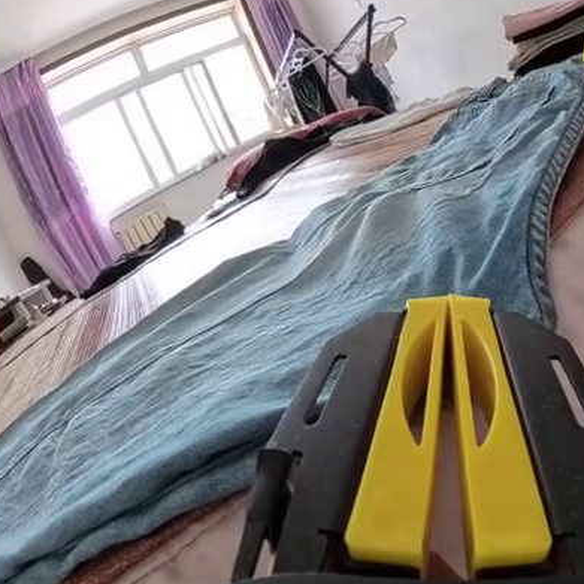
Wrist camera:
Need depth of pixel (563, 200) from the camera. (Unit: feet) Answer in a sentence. In camera coordinates, pixel (563, 200) has a depth of 1.2 feet.
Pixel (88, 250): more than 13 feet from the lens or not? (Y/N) Y
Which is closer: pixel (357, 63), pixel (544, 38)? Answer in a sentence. Out of pixel (357, 63) and pixel (544, 38), closest to the camera is pixel (544, 38).
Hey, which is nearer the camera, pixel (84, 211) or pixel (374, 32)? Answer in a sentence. Between pixel (84, 211) and pixel (374, 32), the lens is nearest to pixel (374, 32).
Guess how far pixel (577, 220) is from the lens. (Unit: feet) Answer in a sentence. The scene depth at pixel (577, 220) is 1.1 feet.
